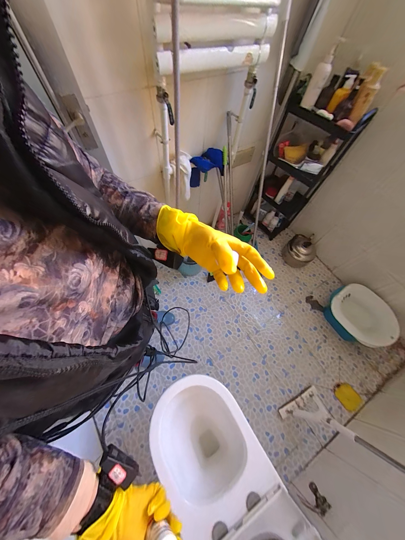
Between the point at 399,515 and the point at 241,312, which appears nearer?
the point at 399,515

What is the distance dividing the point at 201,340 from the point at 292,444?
2.310ft

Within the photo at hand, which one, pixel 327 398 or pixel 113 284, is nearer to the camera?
pixel 113 284

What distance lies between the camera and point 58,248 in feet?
0.618

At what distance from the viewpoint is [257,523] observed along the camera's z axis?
1.788 feet

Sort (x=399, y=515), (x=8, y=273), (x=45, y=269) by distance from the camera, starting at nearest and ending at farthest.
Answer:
1. (x=8, y=273)
2. (x=45, y=269)
3. (x=399, y=515)

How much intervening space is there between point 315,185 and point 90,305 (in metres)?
1.285

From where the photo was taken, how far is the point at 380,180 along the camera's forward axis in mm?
984

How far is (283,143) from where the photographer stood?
1.027 m

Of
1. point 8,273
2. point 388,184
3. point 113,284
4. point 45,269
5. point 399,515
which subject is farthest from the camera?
point 388,184

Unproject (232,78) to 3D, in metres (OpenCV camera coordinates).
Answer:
(0.110, -0.699, 0.673)

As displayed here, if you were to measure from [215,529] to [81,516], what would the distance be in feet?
1.876

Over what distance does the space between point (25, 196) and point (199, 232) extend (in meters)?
0.203

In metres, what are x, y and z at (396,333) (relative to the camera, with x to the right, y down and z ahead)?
(1.125, 0.369, 1.070)

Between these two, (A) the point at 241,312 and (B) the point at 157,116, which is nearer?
(B) the point at 157,116

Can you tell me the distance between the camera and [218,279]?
32.2cm

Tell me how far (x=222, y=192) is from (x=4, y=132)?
1.112m

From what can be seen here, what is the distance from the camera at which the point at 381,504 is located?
64.7 centimetres

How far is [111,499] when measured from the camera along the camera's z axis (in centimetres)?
30.6

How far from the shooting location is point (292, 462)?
93.6cm

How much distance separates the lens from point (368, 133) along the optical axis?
890 mm

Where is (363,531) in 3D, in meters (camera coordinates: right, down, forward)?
(0.529, 0.859, 0.607)

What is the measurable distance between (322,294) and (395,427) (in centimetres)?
74.3
